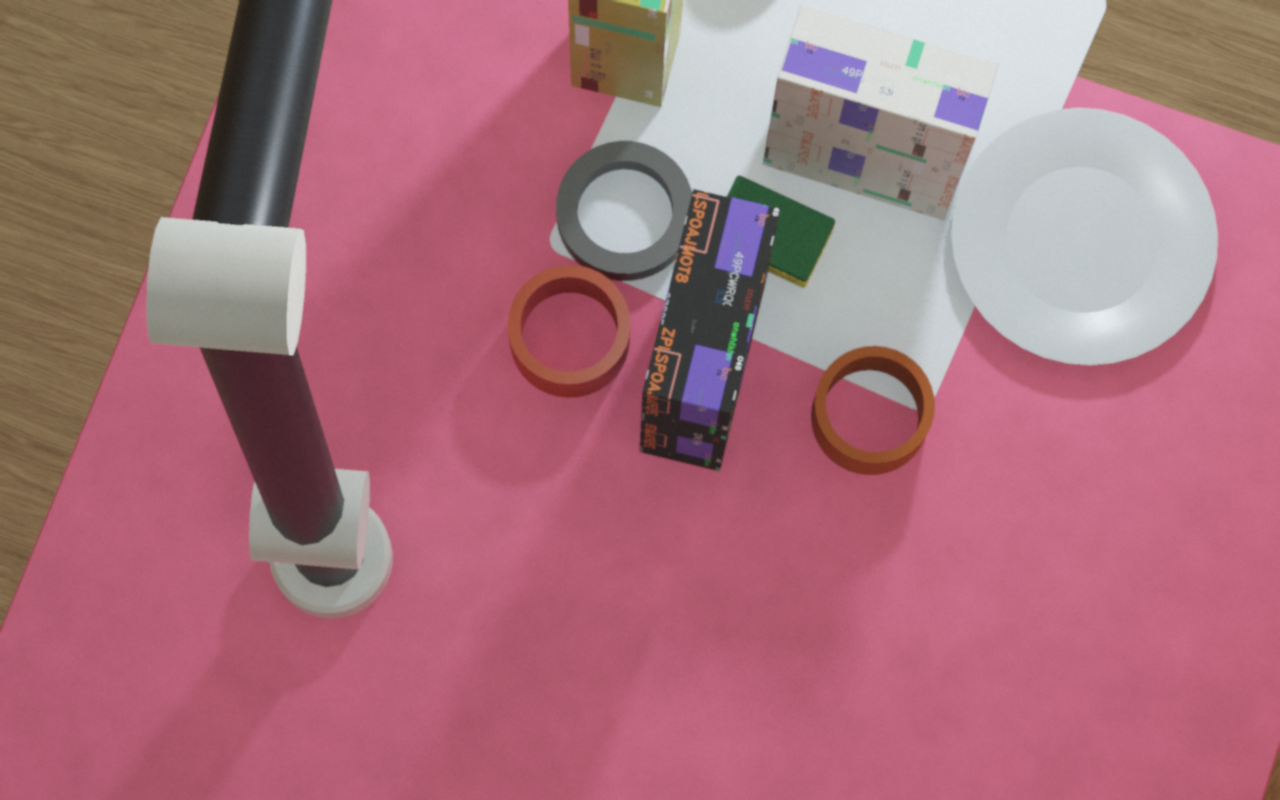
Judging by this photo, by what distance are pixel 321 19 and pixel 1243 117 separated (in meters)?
1.763

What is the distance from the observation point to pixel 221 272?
5.399 feet

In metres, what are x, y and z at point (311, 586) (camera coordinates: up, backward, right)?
(-0.143, -2.319, -0.252)

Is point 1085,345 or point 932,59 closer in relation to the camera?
point 932,59

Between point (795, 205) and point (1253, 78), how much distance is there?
109.5 cm

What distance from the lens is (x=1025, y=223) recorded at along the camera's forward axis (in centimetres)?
242.0

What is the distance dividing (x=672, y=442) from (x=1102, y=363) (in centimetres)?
35.1

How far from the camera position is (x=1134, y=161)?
7.959ft

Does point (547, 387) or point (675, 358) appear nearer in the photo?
point (675, 358)

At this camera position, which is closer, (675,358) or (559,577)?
(675,358)

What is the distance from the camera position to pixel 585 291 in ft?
7.862

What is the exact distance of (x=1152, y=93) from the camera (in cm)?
331.9

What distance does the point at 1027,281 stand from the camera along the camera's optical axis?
240.9cm

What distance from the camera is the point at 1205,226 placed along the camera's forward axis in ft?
7.904

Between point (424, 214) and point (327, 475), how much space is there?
44.1 cm

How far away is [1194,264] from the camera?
2404mm

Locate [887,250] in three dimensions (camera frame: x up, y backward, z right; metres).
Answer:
(0.119, -2.418, 0.198)
